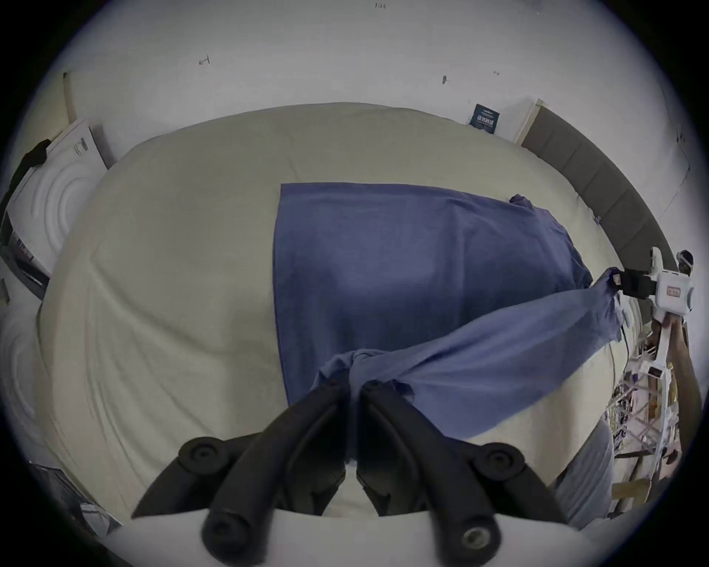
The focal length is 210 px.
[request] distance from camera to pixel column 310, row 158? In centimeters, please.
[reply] 33
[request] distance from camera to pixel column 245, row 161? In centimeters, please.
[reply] 32
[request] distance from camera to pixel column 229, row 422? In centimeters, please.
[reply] 13
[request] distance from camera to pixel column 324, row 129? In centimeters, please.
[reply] 42
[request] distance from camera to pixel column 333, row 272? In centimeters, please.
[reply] 21
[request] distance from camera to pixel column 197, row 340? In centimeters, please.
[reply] 16
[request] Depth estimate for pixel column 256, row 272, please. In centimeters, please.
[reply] 20
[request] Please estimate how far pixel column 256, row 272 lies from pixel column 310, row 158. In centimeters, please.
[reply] 25
